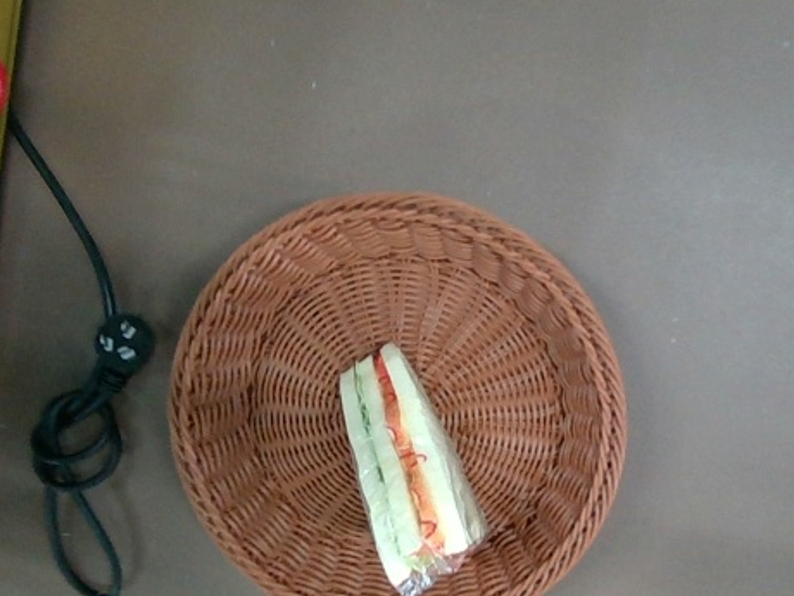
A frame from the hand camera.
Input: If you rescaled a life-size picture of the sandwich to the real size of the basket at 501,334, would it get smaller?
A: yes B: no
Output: B
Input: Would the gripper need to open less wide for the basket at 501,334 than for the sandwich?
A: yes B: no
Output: B
